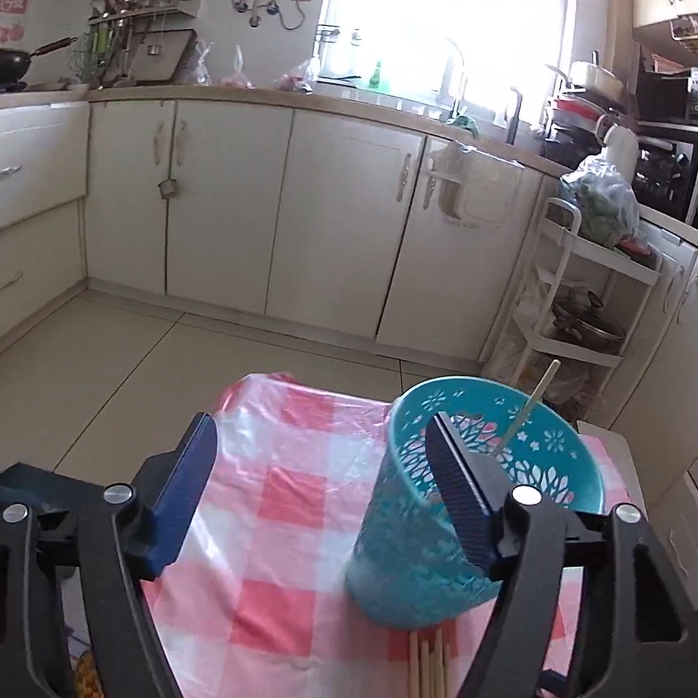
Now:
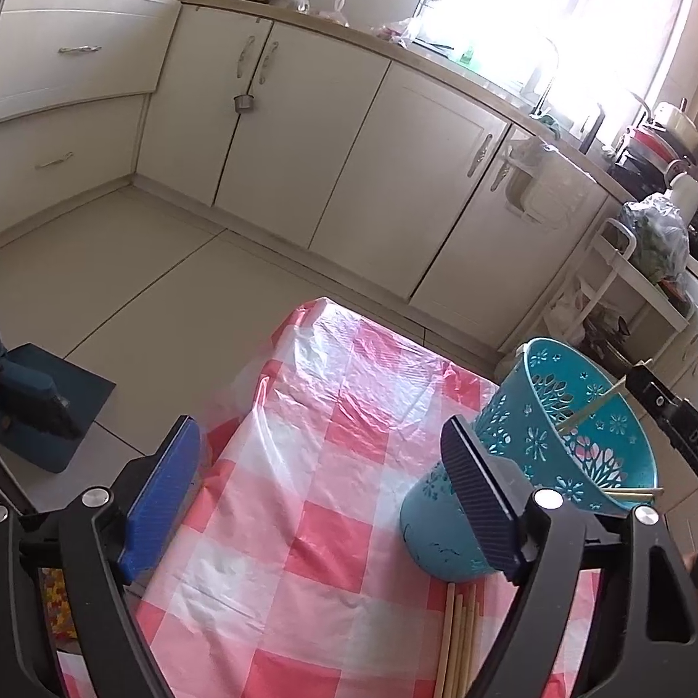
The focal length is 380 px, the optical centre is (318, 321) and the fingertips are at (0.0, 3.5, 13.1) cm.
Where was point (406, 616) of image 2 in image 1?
[366, 672]
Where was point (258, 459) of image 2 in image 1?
[192, 547]
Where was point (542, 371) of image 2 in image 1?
[447, 409]
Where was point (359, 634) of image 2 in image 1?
[315, 694]
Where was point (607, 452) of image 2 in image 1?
[550, 472]
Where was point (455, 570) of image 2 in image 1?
[416, 617]
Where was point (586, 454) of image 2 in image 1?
[529, 477]
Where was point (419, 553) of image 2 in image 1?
[367, 610]
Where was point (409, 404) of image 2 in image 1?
[347, 462]
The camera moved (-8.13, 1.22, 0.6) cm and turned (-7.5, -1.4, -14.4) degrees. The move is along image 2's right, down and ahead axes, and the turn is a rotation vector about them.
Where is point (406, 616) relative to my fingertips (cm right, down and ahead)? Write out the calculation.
Match in image 1: (366, 672)
Lens distortion: too large to triangulate
Depth ≈ 19.6 cm
Right of the camera ≈ 6.1 cm
Down from the camera ≈ 20.2 cm
From the fingertips = (right, down, depth) − fingertips = (6.1, 20.2, 19.6) − (0.0, 3.5, 13.1) = (6.1, 16.7, 6.5) cm
Between the fingers? no
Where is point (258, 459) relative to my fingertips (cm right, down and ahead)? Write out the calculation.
Match in image 1: (192, 547)
Lens distortion: too large to triangulate
Depth ≈ 25.1 cm
Right of the camera ≈ -4.2 cm
Down from the camera ≈ 9.7 cm
From the fingertips = (right, down, depth) − fingertips = (-4.2, 9.7, 25.1) − (0.0, 3.5, 13.1) = (-4.2, 6.2, 12.0) cm
Between the fingers? no
